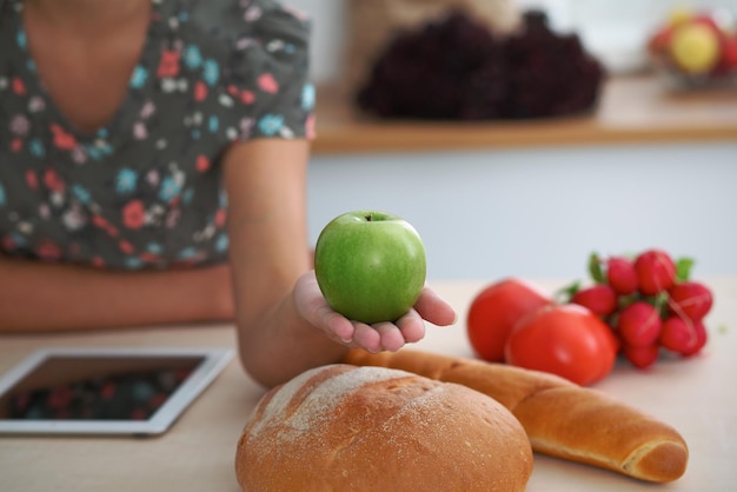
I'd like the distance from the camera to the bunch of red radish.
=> About 1.26 metres.
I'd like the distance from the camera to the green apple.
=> About 1.03 metres.
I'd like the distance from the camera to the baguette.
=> About 1.10 metres.
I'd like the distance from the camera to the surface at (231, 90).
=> About 1.38 metres.
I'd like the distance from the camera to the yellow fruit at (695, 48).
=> About 2.51 metres.
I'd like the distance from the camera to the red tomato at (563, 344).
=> About 1.20 metres.
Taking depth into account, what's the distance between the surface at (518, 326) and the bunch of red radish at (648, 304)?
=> About 0.11 metres.
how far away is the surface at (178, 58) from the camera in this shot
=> About 1.40 metres.
